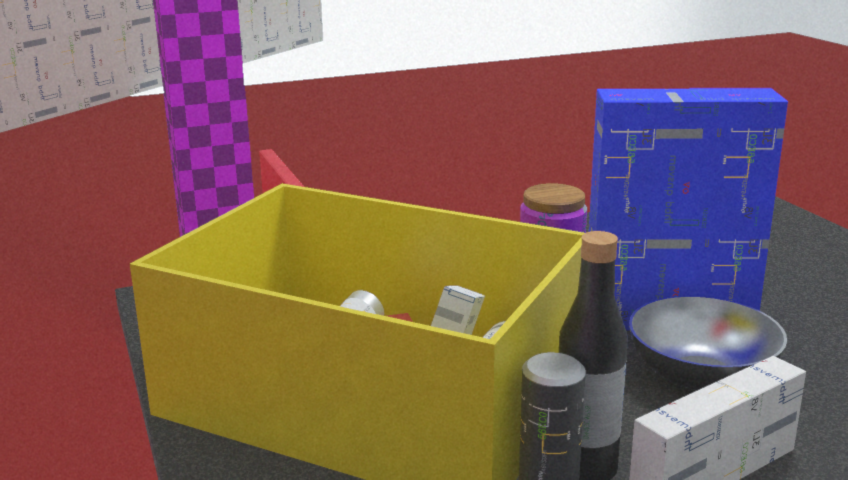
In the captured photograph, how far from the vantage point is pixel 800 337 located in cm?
113.6

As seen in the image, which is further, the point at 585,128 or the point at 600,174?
the point at 585,128

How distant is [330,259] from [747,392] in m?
0.50

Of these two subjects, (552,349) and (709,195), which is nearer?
(552,349)

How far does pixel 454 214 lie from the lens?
1.05 metres

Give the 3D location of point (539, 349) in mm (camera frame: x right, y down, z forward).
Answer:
(106, 101, 889)

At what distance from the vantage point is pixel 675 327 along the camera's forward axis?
111.1 cm

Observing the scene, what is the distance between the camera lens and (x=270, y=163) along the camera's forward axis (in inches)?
123.37

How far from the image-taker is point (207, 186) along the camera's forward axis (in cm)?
230.1

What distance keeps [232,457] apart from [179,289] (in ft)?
0.55

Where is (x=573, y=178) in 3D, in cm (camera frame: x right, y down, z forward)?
(60.1, -24.7, 388.8)

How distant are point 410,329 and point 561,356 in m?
0.13

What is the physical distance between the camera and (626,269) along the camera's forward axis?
1.13 meters

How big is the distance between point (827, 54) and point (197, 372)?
5.93m

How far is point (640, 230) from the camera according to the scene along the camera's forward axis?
1106 millimetres

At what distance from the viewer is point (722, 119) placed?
105.4 cm

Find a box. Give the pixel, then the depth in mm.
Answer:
(687, 190), 1086 mm

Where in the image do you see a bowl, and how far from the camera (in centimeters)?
(703,338), 110.6 centimeters

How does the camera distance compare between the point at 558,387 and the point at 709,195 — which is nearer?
the point at 558,387
